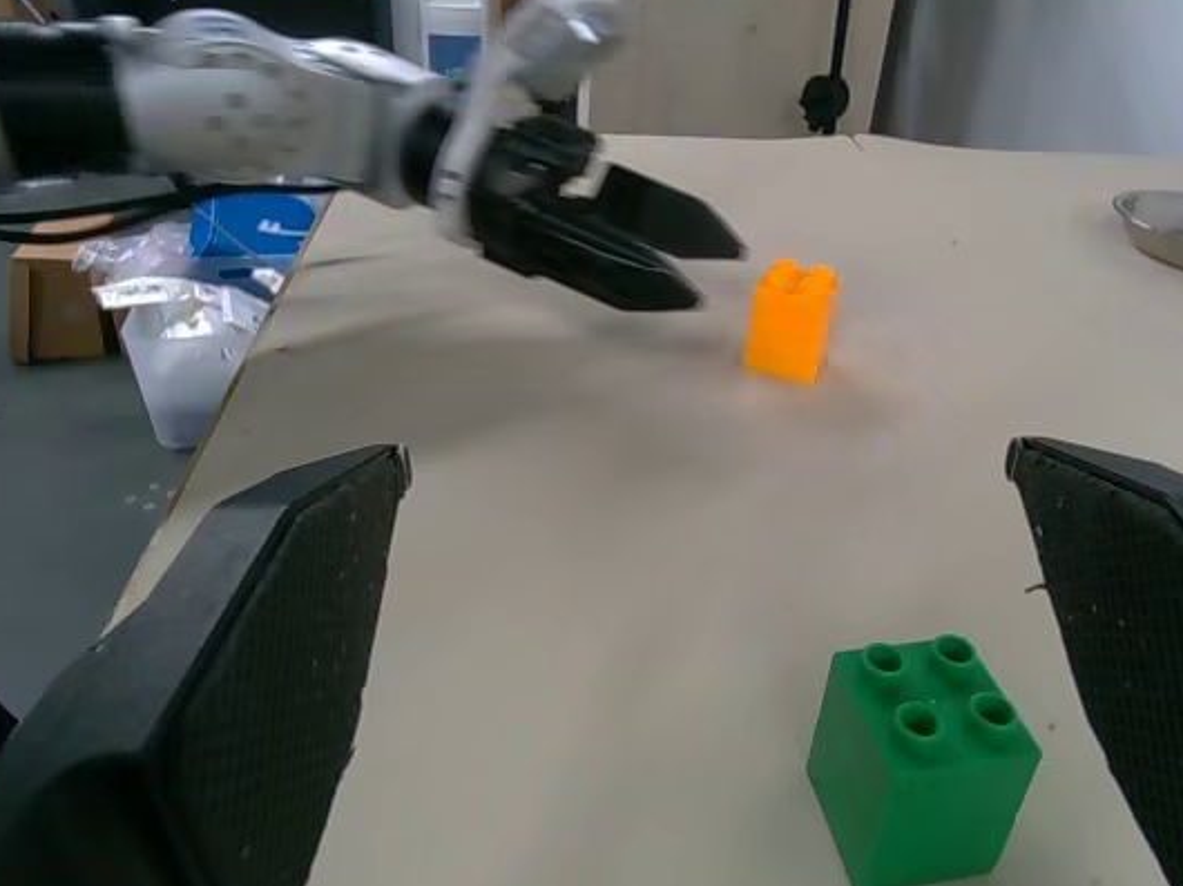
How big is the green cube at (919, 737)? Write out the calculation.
Actual size ≈ 5.1 cm
Edge pixels: (901, 642), (946, 879)
Size in the image = √((946 - 901)² + (879 - 642)²) = 241 px
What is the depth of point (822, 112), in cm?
115.2
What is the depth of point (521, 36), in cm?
34.0
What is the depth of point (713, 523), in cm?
28.8
